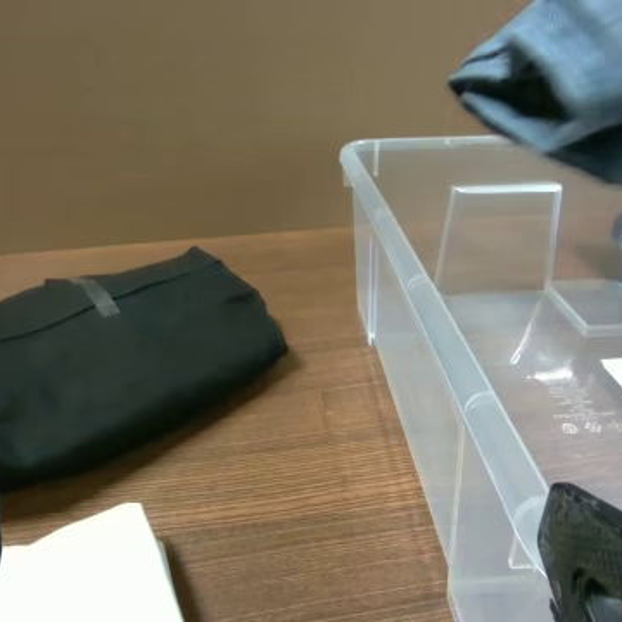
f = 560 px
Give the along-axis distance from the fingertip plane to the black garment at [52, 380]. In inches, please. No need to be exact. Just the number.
9
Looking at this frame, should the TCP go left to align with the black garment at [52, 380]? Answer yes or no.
yes
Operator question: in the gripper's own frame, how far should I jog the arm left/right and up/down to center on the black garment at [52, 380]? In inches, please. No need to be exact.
left by 5, down by 5
